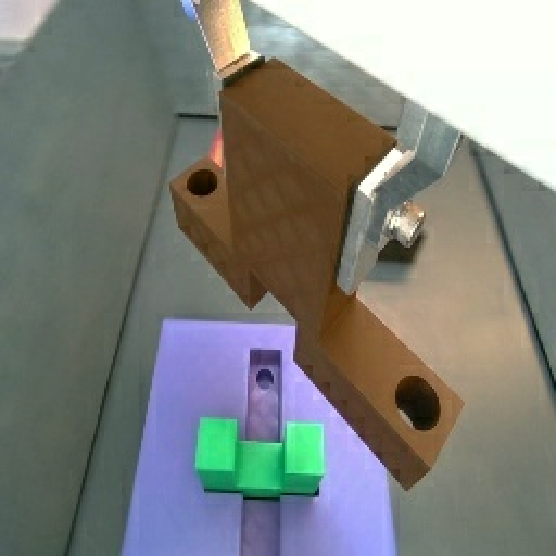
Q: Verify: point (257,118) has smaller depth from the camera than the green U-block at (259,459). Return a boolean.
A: True
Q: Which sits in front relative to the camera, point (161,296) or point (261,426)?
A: point (261,426)
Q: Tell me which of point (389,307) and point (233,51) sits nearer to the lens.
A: point (233,51)
